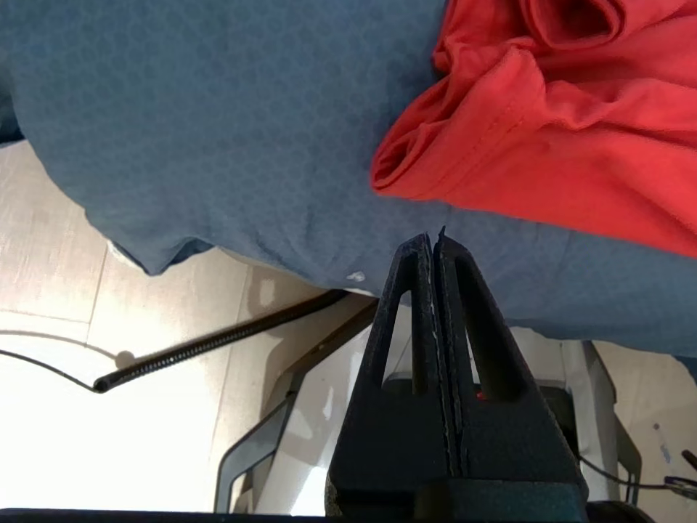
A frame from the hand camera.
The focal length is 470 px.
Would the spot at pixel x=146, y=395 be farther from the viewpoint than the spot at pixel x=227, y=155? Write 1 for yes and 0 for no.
1
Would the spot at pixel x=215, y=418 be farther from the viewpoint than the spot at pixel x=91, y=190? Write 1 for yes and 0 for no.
1
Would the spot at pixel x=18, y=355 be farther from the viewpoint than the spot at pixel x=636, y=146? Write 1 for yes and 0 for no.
1
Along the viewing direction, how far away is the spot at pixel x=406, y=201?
230 millimeters.
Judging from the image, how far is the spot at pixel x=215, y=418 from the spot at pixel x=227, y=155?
669 millimeters.
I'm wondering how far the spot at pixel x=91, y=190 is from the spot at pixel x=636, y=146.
265 millimeters.
